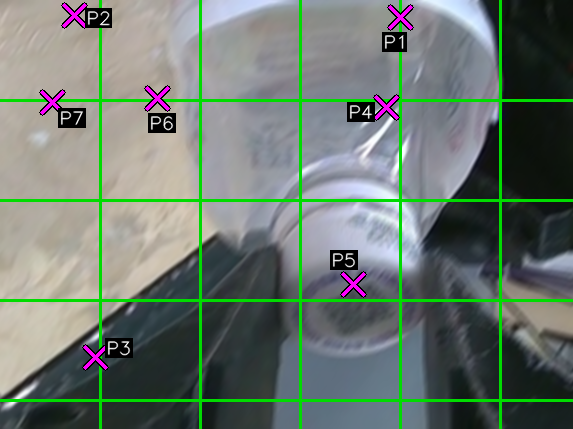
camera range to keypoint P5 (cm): 13.7
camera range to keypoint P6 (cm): 38.7
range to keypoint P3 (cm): 39.4
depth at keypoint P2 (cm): 33.3
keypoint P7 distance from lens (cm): 33.7
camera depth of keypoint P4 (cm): 16.9
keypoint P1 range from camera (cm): 16.7
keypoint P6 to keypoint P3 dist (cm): 13.8
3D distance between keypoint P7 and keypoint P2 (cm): 4.0
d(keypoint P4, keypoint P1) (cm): 2.2
